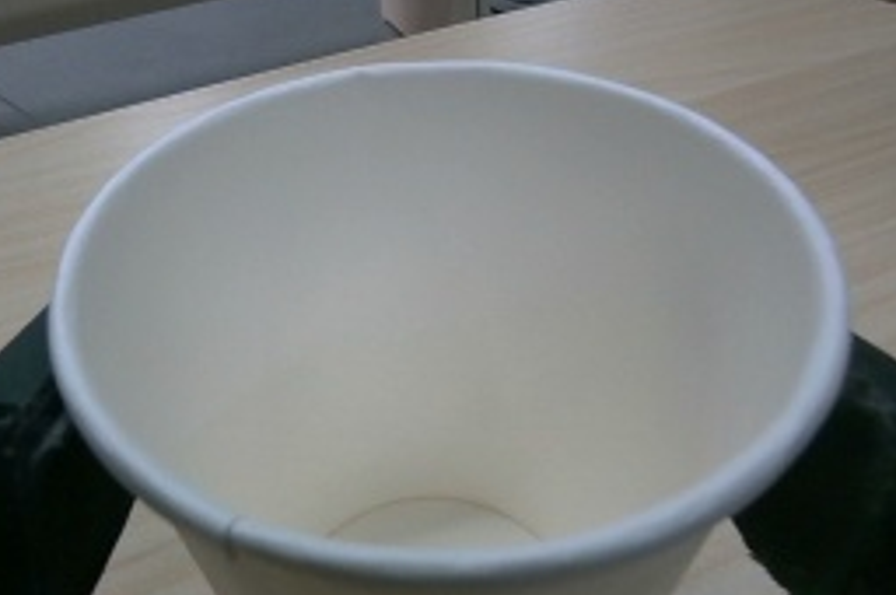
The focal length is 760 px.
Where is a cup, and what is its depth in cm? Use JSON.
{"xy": [439, 334], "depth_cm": 10.4}
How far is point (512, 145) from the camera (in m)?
0.090
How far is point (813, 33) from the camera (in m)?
0.310
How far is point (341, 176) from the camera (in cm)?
9.3
